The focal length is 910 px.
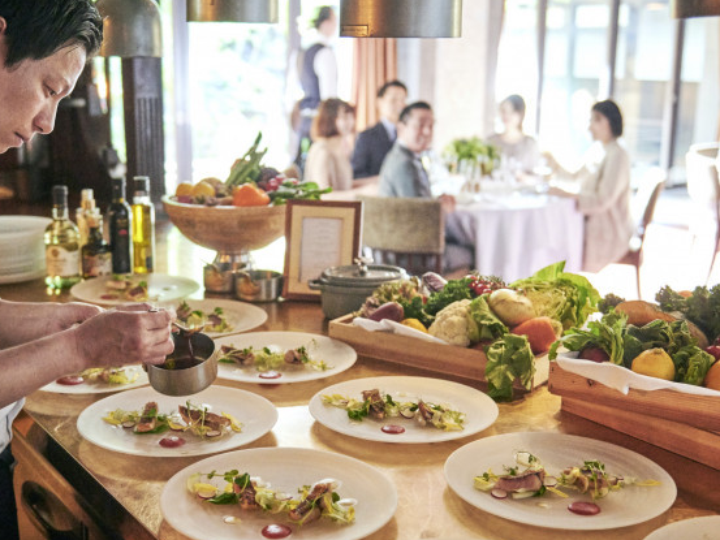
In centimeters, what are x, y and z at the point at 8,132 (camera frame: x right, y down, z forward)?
(-56, -22, 144)

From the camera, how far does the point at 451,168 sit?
558cm

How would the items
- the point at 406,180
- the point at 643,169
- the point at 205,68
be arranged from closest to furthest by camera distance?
the point at 406,180, the point at 205,68, the point at 643,169

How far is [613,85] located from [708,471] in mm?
9521

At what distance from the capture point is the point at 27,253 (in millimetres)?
2636

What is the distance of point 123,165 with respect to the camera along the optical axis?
11.3ft

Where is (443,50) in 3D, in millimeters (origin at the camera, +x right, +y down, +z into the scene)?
(775, -2053, 8603)

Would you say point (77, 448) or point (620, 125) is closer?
point (77, 448)

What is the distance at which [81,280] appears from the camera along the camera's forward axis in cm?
266

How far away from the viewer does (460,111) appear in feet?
29.1

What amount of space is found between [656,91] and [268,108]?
16.6 ft

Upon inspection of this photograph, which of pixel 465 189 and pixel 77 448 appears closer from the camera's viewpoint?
pixel 77 448

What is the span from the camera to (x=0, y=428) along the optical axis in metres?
1.57

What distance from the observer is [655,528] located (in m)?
1.30

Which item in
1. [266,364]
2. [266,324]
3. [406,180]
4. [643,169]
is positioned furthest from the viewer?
[643,169]

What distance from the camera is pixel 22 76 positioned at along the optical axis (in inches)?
54.2

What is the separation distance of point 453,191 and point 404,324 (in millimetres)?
3523

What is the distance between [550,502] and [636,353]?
1.33 feet

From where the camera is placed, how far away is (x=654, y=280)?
6.89 meters

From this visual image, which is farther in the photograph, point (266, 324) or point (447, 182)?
point (447, 182)

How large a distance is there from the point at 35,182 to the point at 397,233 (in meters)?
1.86

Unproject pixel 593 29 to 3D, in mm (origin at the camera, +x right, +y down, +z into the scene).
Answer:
(2540, -2630, 10146)

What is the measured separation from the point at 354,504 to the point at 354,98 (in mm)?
7415
